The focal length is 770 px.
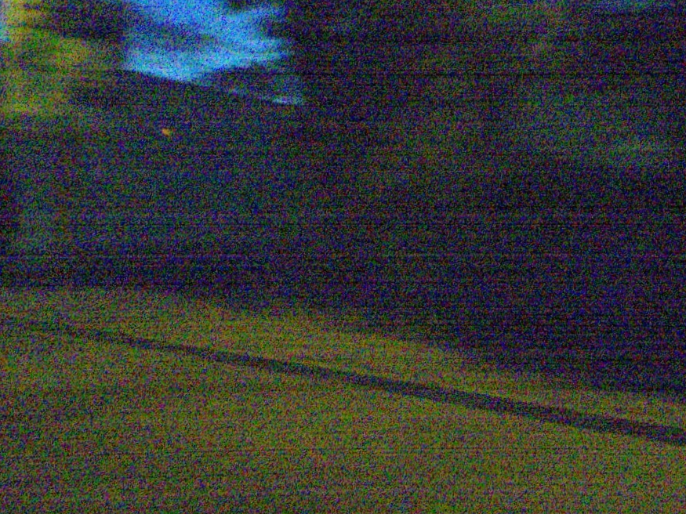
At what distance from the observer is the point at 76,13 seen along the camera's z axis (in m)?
13.9

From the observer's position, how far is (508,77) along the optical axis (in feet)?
30.9

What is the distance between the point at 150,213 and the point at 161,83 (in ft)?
10.2

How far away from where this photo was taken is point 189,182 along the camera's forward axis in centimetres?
2067

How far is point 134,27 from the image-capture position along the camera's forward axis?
1452cm

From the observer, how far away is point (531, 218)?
7813mm

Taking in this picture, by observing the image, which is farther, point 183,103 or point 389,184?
point 183,103

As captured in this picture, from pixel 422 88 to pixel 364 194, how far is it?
152cm

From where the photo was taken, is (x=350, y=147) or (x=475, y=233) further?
(x=350, y=147)

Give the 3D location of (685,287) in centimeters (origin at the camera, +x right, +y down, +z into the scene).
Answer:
(295, 27, 633)

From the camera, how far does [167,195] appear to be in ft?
66.0

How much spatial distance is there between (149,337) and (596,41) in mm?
5421

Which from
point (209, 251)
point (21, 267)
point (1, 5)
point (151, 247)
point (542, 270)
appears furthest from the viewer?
point (209, 251)

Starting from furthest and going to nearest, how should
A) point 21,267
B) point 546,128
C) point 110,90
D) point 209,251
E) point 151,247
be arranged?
point 209,251 > point 151,247 > point 21,267 > point 110,90 > point 546,128

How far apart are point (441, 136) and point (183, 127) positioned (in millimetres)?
13147

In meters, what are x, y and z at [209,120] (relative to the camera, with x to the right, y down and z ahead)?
(-3.49, -3.54, 21.12)

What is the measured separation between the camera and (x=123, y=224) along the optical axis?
1916 centimetres

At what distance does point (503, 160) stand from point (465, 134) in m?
0.86

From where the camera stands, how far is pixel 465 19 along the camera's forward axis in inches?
356

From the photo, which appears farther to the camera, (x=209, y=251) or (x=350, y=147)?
(x=209, y=251)

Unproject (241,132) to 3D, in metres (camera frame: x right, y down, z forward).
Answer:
(-2.79, -3.40, 22.03)

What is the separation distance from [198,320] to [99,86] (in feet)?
21.6

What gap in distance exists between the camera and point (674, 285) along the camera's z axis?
6.60 metres
